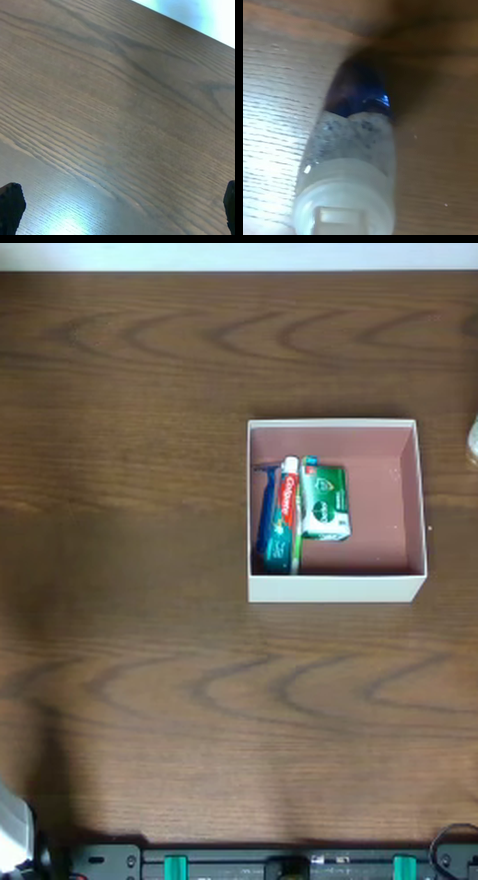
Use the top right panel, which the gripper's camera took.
### Report the depth value at pixel column 316, row 140. Tell me briefly.
Maybe 5.5 inches.

### Pixel column 416, row 68 — depth? Tell me briefly.
8.8 inches, roughly.

### What is the depth value of pixel column 303, row 70? Tell me briefly.
About 8.8 inches from the camera.

### what is distance between pixel column 441, row 77 and pixel column 316, row 140
Tell me briefly.
Around 4.9 inches.

### Distance between pixel column 302, row 131 and pixel column 416, row 68 please
Tell me briefly.
roughly 4.0 inches

### How far off is pixel column 302, row 131 from whoever took this picture? Tell me briefly.
It's 9.5 inches away.

### how far apart pixel column 248, row 165 and pixel column 303, row 70
Tell me briefly.
3.9 inches or so.

### In this picture, how far from the camera is pixel column 441, row 77? Tell me briefly.
Around 8.9 inches.

